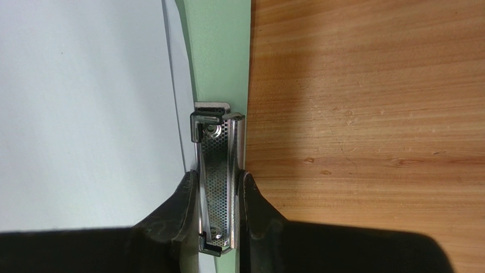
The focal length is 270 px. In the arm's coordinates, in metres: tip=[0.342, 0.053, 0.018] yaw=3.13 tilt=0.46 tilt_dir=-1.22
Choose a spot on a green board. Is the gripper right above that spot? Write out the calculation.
Green board: at (217, 50)
Where the gripper would land: (215, 178)
Gap right in the image ~ 0.001 m
Gap up in the image ~ 0.068 m
Image right, in the arm's axes = (cos(yaw), sin(yaw)) = (cos(3.13), sin(3.13)) = (-1.000, 0.012)
Image up, in the arm's axes = (-sin(yaw), cos(yaw)) = (-0.012, -1.000)
Move = gap right * image right + gap up * image up = 0.001 * (-1.000, 0.012) + 0.068 * (-0.012, -1.000) = (-0.002, -0.068) m
New position = tip + move = (0.342, 0.053) + (-0.002, -0.068) = (0.340, -0.015) m
Length of the move = sqrt((-0.002)**2 + (-0.068)**2) = 0.068 m
Lined up (within 0.02 m)? 0.068 >= 0.02, so no
